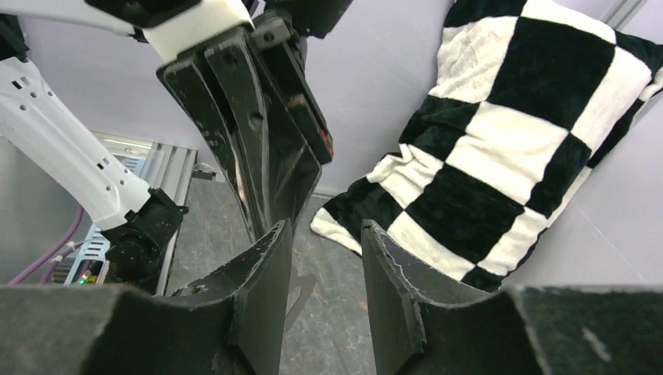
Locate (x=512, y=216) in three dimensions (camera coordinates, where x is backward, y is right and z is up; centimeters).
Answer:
(-58.0, 31.5, -4.9)

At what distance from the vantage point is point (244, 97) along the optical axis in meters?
0.18

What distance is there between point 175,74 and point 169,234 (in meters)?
0.33

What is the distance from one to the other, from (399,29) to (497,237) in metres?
0.42

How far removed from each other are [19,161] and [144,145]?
0.651 feet

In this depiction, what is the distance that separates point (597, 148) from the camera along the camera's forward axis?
2.012 feet

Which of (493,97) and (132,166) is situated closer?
(493,97)

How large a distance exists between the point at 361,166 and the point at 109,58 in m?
0.56

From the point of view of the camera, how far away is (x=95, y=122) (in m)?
0.68

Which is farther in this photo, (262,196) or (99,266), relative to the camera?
(99,266)

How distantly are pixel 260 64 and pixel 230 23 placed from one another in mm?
26

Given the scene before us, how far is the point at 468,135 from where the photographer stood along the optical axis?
1.938ft

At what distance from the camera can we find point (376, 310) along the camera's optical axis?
0.328ft

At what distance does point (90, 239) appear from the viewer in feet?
1.71

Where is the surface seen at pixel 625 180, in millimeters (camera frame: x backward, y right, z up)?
(-608, 536, 14)

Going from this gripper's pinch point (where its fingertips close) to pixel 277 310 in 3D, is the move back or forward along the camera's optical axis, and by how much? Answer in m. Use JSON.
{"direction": "back", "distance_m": 0.045}

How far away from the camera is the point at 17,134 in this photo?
1.117 feet

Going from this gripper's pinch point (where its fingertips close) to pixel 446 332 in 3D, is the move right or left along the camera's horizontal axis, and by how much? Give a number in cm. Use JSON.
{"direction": "right", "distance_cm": 1.8}

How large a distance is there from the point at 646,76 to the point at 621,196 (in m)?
0.21

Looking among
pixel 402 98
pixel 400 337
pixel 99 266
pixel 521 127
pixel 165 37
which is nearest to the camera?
pixel 400 337

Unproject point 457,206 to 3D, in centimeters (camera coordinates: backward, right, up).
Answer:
(-59.1, 22.4, -3.2)

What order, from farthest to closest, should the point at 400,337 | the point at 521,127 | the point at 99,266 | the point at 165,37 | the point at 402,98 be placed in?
the point at 402,98
the point at 521,127
the point at 99,266
the point at 165,37
the point at 400,337

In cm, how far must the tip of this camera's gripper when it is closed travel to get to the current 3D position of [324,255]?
52.8

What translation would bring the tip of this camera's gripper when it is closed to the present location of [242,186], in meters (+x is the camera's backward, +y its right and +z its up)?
(-0.036, -0.046, 0.018)

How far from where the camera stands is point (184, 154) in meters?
0.73

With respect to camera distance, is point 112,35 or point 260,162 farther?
point 112,35

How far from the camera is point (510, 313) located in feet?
0.11
